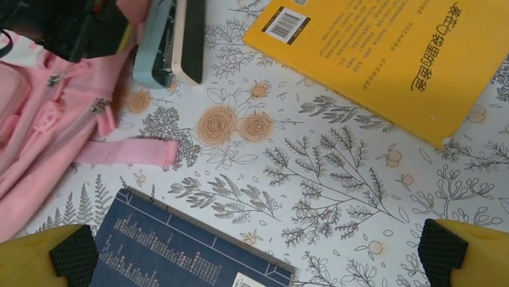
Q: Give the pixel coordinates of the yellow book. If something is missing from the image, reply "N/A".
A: (404, 35)
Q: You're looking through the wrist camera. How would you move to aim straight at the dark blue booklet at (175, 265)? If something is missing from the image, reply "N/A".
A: 6.5 cm left and 15.9 cm down
